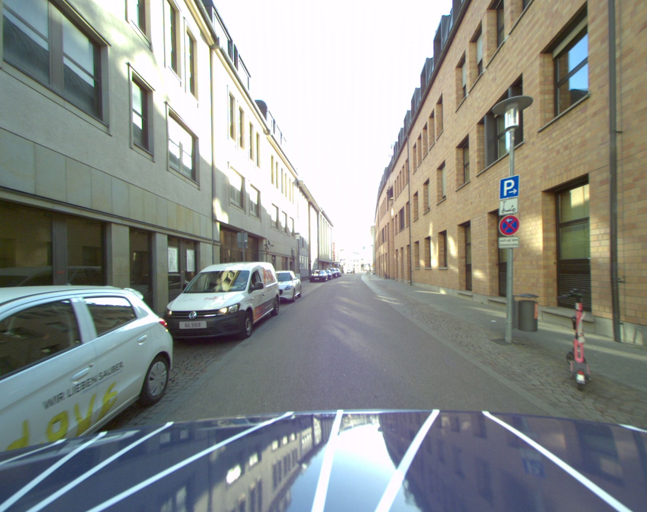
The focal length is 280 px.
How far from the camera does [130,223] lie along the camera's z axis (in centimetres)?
813

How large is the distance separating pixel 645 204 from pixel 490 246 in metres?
5.65

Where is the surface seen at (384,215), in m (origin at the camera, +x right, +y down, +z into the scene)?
(8.84, -5.67, 40.14)

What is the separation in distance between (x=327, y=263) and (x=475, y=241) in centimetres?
5303

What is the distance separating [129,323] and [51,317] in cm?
91

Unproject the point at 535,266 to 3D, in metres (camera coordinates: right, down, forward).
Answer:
(5.99, 0.30, 7.62)

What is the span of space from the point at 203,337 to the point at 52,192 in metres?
4.08

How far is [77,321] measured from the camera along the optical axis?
269 centimetres

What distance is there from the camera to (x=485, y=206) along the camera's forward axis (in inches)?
414

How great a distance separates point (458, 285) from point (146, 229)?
41.7 ft

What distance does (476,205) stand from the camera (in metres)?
11.3

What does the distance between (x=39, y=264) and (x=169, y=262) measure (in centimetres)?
447

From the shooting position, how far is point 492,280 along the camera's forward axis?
10185 millimetres

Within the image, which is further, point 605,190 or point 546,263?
point 546,263

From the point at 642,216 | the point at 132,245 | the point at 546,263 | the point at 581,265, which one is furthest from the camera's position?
the point at 132,245

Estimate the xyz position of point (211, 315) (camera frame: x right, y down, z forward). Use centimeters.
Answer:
(-224, 122, 587)

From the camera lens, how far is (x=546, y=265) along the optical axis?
23.7ft

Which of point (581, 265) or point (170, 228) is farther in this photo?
point (170, 228)

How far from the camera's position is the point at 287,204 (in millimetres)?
28571

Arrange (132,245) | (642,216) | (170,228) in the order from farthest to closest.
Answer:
(170,228) → (132,245) → (642,216)

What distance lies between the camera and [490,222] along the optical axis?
10316 millimetres

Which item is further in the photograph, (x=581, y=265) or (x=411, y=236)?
(x=411, y=236)

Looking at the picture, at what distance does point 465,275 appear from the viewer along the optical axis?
13.2m
